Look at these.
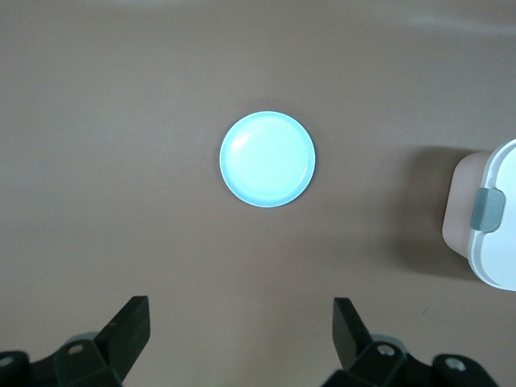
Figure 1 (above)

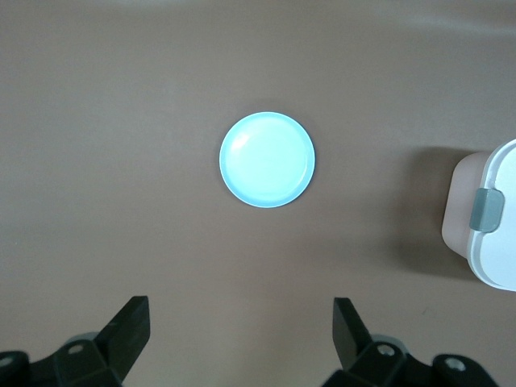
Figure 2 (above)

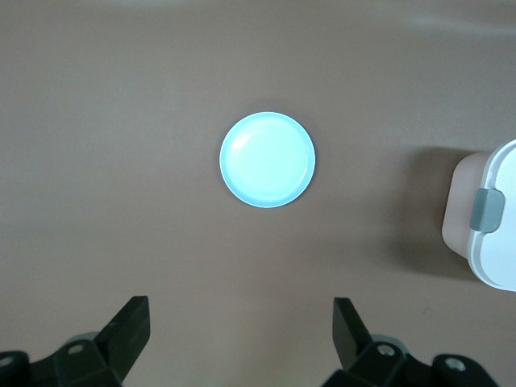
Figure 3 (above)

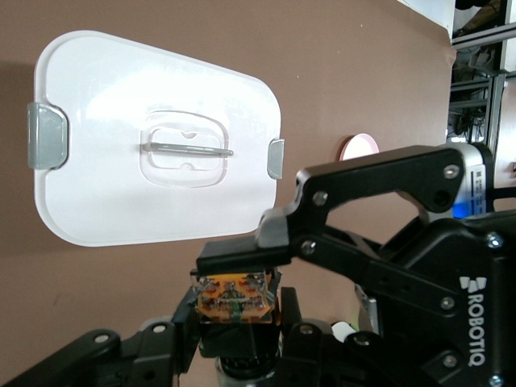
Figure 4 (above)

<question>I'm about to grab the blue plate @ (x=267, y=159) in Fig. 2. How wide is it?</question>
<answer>18.7 cm</answer>
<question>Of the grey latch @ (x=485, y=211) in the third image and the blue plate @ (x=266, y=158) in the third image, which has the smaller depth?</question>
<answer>The grey latch</answer>
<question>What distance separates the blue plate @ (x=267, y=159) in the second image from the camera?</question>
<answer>61.9 cm</answer>
